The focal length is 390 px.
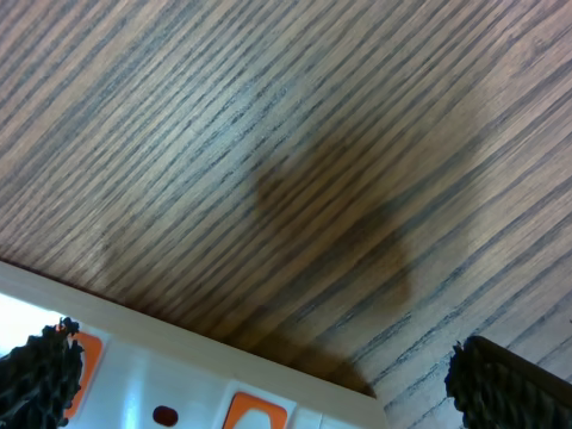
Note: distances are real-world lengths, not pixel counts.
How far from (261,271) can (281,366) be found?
0.099 feet

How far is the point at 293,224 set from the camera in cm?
11.7

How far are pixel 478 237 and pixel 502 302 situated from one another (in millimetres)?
21

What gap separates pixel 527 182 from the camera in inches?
4.44

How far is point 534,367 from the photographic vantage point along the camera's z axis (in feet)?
0.250

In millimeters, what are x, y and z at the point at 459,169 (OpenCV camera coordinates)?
(50, -13, 113)

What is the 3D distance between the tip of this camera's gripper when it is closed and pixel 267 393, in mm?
17

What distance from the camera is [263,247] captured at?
118 mm

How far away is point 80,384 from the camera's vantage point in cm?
9.8

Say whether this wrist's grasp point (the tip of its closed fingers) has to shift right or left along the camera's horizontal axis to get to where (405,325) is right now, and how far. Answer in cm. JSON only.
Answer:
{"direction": "right", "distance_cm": 4.0}

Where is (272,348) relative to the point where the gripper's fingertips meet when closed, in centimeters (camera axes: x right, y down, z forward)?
(-0.1, 0.8, 2.8)

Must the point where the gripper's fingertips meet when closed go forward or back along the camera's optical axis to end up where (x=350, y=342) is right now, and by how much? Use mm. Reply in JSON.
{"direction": "forward", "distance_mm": 26}

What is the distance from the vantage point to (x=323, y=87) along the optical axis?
0.367 feet

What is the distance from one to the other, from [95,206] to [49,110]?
3.3 cm

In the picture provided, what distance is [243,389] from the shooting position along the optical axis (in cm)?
10.4

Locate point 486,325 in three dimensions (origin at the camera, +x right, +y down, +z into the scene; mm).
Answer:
(61, 34, 119)

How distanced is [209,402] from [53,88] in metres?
0.103

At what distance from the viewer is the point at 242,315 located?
121 mm

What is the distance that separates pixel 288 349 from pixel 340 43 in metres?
0.093

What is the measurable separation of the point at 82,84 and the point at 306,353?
10.8 centimetres

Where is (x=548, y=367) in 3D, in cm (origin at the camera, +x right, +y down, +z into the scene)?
(8.0, 4.7, 11.9)

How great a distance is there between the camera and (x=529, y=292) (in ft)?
0.383
